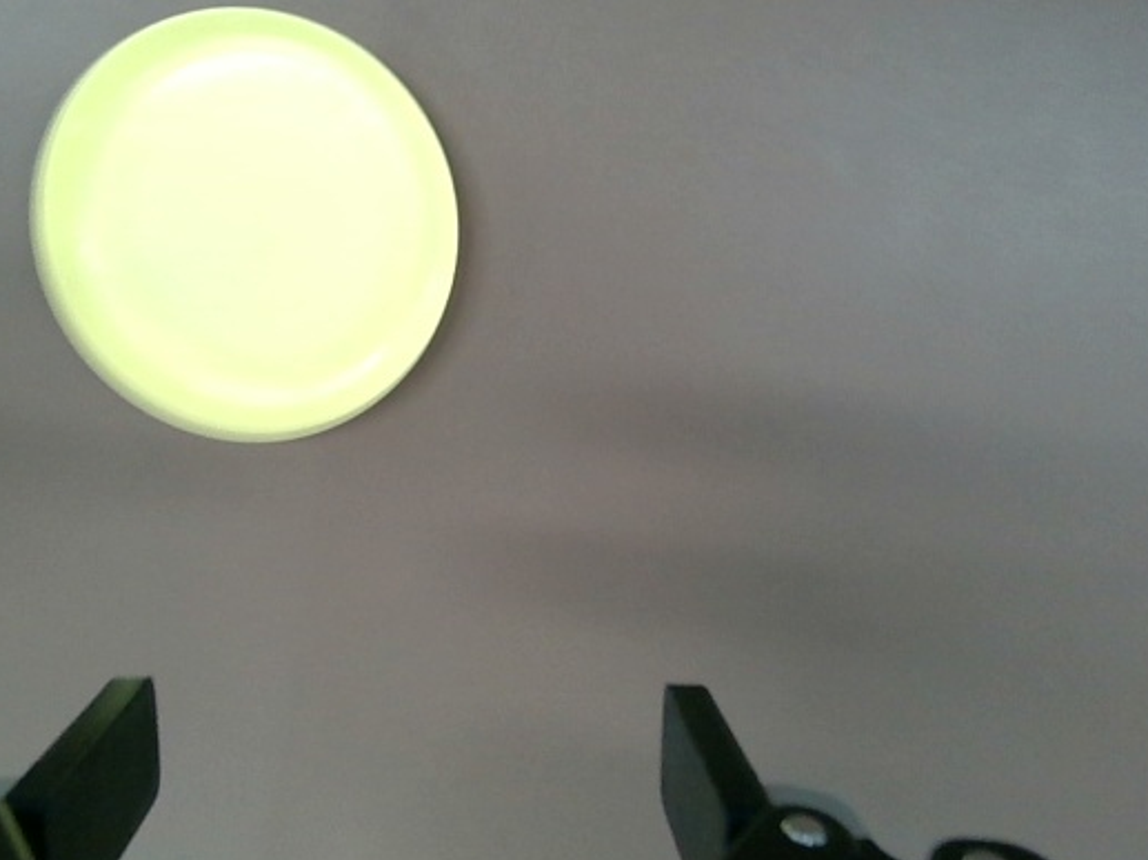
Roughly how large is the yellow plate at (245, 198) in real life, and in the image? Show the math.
Real size ~ 18.9 cm
Edges: (244, 10), (244, 438)
Apparent size = 438 - 10 = 428 px
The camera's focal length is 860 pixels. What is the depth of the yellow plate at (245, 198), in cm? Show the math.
Depth = focal length * real size / apparent size = 860 * 18.9 / 428 = 38.0 cm
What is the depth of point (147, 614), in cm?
43.5
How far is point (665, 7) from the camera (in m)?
0.372
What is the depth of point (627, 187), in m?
0.388
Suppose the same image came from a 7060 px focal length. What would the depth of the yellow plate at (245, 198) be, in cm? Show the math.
Depth = focal length * real size / apparent size = 7060 * 18.9 / 428 = 311.8 cm
